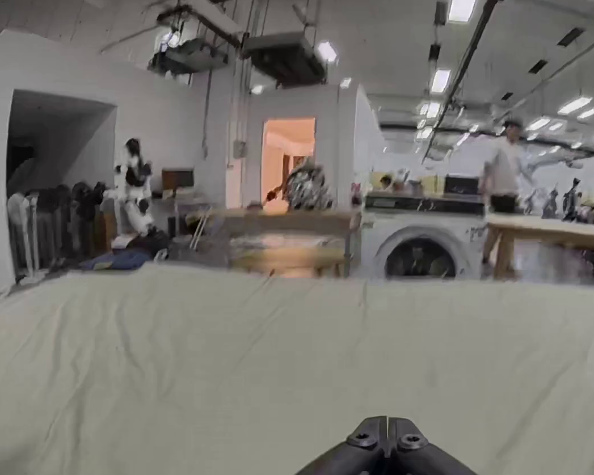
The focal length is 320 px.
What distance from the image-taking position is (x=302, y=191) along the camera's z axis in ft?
5.935

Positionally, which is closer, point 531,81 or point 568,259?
point 568,259

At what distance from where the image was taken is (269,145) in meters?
7.243

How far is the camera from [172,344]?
574 millimetres

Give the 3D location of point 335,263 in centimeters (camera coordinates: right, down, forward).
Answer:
(21.6, 14.7, 184.0)

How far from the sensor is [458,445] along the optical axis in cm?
27.6

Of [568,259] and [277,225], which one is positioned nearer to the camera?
[277,225]

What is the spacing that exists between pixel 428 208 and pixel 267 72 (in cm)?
539.6

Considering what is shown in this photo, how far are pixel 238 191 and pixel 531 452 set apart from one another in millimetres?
6839

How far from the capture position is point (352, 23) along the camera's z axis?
6.885 meters

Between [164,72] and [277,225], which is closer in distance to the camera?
[277,225]

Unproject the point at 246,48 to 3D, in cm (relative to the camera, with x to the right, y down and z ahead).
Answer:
(-106.4, -330.0, 516.6)

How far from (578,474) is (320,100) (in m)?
6.952

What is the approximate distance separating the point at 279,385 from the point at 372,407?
0.462 ft

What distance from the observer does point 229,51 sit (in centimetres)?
601.8

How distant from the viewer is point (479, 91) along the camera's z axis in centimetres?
724.4

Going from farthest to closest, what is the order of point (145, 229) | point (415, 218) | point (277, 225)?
point (145, 229), point (277, 225), point (415, 218)

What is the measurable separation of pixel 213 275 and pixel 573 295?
1169mm

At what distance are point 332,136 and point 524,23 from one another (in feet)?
17.041

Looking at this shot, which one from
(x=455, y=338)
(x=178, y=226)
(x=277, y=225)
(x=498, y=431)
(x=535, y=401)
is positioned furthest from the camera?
(x=178, y=226)

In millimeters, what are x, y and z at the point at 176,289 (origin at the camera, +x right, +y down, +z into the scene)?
(-357, 141, 912)

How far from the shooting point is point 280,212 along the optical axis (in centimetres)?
176.1

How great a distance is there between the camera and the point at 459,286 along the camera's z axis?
85.7 centimetres
